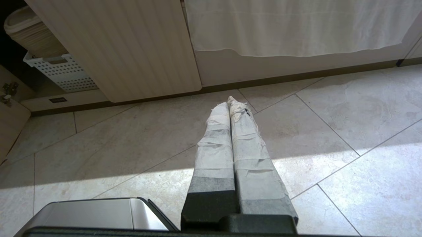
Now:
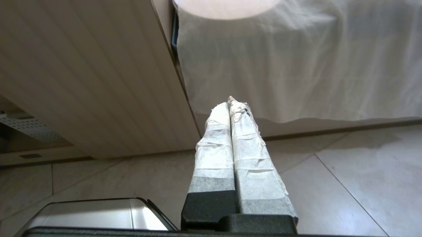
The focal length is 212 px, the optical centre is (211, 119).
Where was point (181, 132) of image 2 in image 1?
[184, 71]
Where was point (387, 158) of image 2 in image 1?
[353, 94]
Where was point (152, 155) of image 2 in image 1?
[159, 101]
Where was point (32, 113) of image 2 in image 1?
[68, 48]
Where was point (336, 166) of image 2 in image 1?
[311, 101]
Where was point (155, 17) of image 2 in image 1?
out of view
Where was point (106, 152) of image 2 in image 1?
[121, 94]
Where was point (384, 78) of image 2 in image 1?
[341, 15]
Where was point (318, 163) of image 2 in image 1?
[297, 100]
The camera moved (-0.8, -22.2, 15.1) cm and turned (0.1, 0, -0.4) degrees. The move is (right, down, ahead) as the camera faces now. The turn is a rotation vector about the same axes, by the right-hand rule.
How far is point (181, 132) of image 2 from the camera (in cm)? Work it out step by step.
Same point in image 1: (184, 71)
Lens distortion: small
Corrected for the turn = (184, 71) rotated by (-0.1, 0, 0.4) degrees = (184, 71)
Disparity in y = 71 − 132 = -61 px
Pixels from centre = 71 − 119 = -48 px
Depth = (focal length × move down − pixels from centre × move ahead) ÷ disparity = (212 × (-22.2) − (-48) × 15.1) ÷ (-61) = (-4706.4 − (-724.8)) ÷ (-61) = -3981.6 ÷ (-61) = 65.3 cm
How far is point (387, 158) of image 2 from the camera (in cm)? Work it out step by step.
Same point in image 1: (353, 94)
Lens distortion: small
Corrected for the turn = (353, 94) rotated by (-0.1, 0, 0.4) degrees = (353, 95)
Disparity in y = 95 − 158 = -63 px
Pixels from centre = 95 − 119 = -24 px
Depth = (focal length × move down − pixels from centre × move ahead) ÷ disparity = (212 × (-22.2) − (-24) × 15.1) ÷ (-63) = (-4706.4 − (-362.4)) ÷ (-63) = -4344 ÷ (-63) = 69.0 cm
